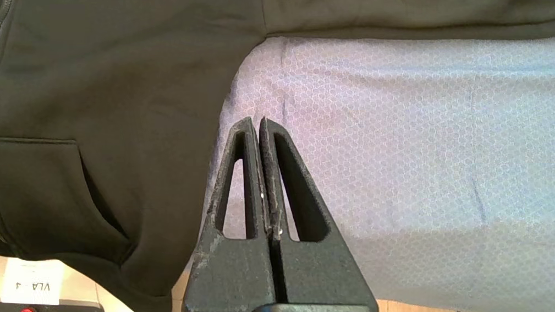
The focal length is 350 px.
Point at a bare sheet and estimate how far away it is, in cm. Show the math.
Position in the image: (396, 126)
Opposite edges: (396, 42), (396, 299)
Span in the image = 299 − 42 = 257 px
Real span ≈ 24.6 cm
Depth = focal length × real span / span in the image = 350 × 24.6 / 257 = 33.5 cm
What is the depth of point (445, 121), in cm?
32.6
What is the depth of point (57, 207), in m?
0.342
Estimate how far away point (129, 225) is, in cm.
33.8
